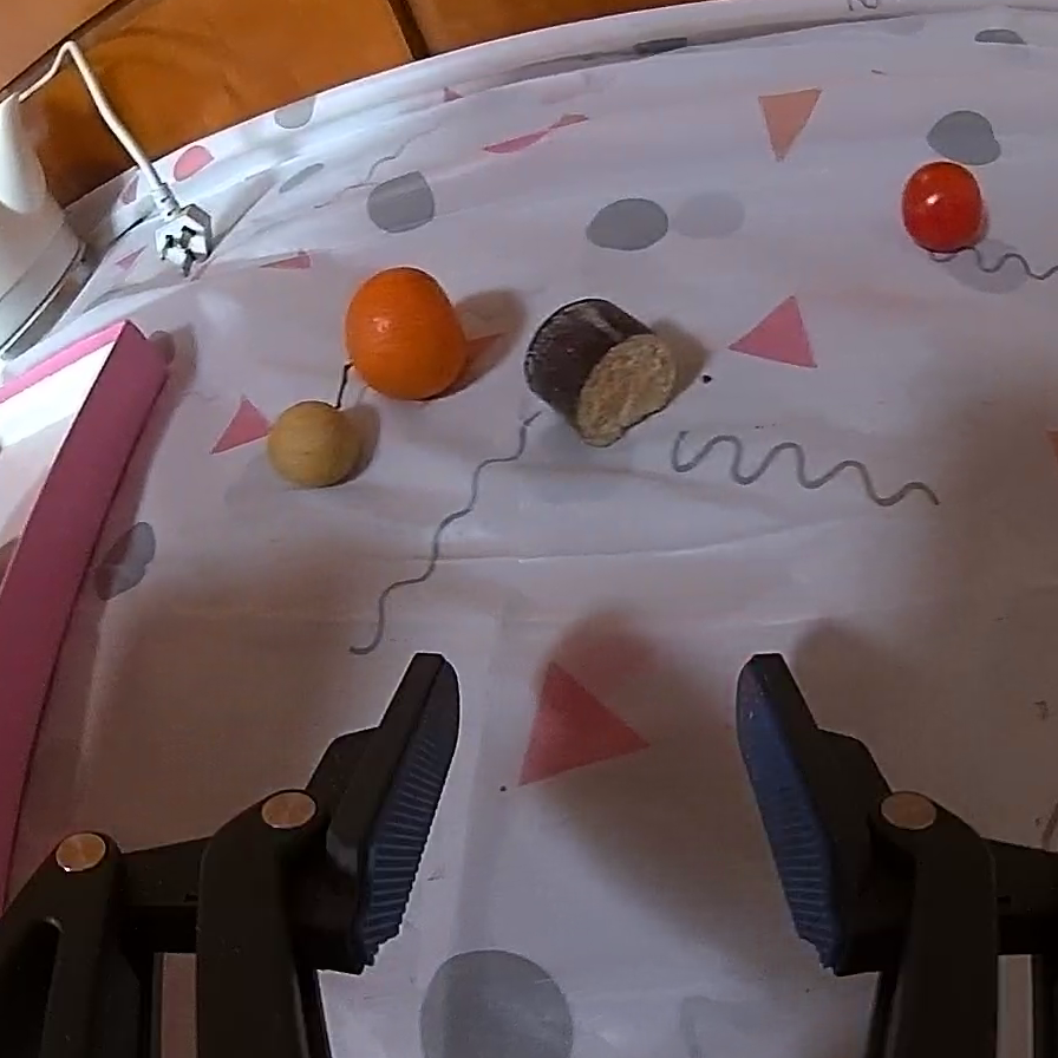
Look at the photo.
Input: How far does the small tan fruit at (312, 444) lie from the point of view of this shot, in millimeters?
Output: The depth is 198 mm.
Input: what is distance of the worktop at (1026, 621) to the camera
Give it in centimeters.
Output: Estimated at 13.5 cm.
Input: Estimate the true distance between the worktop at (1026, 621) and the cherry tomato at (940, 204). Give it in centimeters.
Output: It comes to 13.9 cm.
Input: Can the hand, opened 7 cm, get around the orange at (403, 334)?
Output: yes
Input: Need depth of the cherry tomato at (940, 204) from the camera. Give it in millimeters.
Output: Depth: 204 mm.
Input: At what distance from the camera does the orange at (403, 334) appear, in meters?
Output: Approximately 0.205 m.
